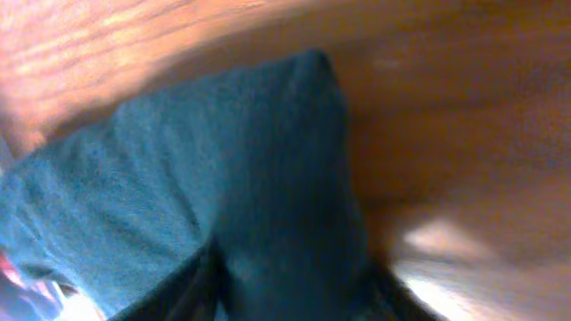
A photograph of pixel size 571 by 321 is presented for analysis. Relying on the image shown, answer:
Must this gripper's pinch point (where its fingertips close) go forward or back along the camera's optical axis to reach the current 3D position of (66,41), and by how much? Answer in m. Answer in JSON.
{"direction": "forward", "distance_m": 0.024}

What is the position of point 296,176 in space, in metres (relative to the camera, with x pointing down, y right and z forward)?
(0.005, 0.004, 0.080)

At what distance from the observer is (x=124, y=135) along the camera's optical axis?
0.373 feet

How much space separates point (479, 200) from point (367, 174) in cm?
2.7

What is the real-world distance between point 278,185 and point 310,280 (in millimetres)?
28

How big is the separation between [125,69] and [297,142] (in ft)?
0.253

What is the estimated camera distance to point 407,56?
0.065m

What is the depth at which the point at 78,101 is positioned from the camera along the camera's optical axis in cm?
13.1

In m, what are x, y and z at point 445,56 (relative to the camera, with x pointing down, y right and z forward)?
(-0.022, 0.035, 0.062)

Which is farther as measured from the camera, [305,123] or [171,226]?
[171,226]

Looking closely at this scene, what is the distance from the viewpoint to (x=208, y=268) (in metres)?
0.072

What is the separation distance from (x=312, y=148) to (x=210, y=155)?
34mm

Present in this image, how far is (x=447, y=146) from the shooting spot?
0.226 feet

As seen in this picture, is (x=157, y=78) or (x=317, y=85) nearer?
(x=317, y=85)

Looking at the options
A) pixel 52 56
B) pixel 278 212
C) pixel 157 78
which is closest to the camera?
pixel 278 212

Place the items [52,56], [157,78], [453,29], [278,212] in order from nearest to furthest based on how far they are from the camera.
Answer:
1. [453,29]
2. [278,212]
3. [157,78]
4. [52,56]

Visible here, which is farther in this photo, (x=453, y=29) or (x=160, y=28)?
(x=160, y=28)

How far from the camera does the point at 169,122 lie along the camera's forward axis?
100 millimetres

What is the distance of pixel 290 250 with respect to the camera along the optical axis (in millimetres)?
81

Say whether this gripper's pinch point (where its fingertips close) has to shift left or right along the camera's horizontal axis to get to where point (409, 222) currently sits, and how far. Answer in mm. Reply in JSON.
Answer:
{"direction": "right", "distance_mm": 36}

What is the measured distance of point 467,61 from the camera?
0.061 m

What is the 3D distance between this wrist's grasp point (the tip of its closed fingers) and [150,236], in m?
0.064

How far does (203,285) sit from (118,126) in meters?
0.081

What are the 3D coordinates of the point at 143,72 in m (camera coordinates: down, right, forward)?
(-0.032, -0.051, 0.105)

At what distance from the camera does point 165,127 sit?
101mm

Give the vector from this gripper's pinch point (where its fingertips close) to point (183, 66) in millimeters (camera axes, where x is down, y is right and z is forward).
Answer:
(-66, -33, 1)
